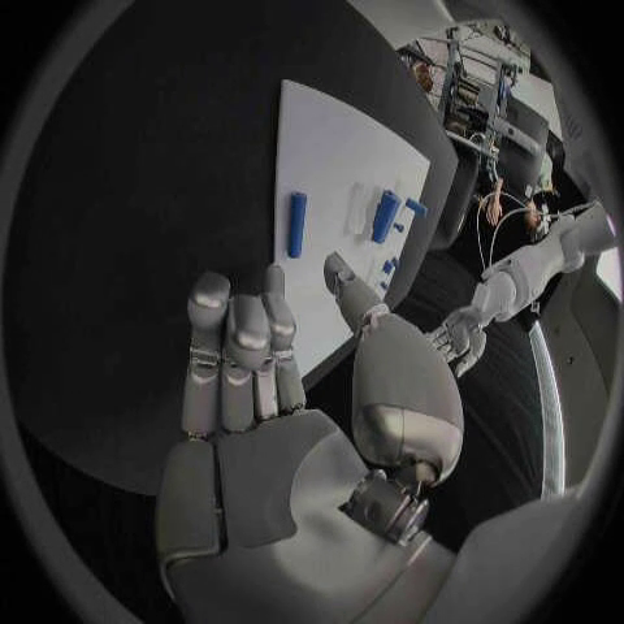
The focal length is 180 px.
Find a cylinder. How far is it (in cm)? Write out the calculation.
Pixel: (386, 215)
Opposite edges: (375, 240), (393, 193)
Size in the image = sqrt((393 - 375)^2 + (240 - 193)^2) = 50 px
Physical size: about 6.0 cm
Depth = focal length * physical size / size in the image = 180 * 6.0 / 50 = 21.6 cm
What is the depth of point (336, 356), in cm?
51.7
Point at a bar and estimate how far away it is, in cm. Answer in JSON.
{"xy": [295, 222], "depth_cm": 14.6}
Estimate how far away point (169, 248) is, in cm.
10.5
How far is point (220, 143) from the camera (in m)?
0.091
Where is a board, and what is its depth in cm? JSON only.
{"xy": [325, 144], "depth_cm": 13.6}
